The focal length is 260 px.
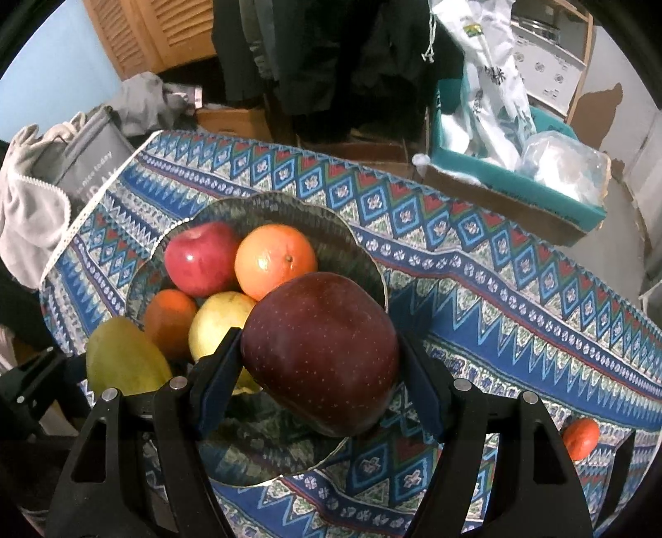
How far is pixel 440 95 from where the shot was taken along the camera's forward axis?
14.32 inches

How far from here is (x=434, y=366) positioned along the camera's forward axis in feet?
0.273

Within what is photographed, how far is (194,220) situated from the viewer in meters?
0.229

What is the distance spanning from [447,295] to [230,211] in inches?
8.07

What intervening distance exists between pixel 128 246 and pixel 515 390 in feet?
1.597

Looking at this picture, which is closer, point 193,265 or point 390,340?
point 390,340

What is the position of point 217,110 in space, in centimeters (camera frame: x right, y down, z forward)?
(-34.7, -53.0, 69.3)

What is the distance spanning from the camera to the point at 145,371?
0.114 metres

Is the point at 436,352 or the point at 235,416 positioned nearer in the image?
the point at 436,352

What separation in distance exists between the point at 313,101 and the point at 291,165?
0.234 meters

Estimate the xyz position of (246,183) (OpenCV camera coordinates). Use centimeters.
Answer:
(-9.0, -10.3, 29.3)

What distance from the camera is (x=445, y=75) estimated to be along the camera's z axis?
0.343 meters

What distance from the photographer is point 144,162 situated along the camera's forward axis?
1.170 feet

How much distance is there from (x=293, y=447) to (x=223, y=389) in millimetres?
131

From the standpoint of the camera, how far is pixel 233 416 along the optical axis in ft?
0.609

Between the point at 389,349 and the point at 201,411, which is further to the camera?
the point at 389,349

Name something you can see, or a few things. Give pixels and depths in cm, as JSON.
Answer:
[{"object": "worktop", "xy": [517, 290], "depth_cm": 18.2}, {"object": "bowl", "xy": [356, 244], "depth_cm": 18.4}, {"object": "dark red apple", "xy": [321, 352], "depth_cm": 8.2}]

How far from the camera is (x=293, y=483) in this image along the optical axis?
14.7 cm
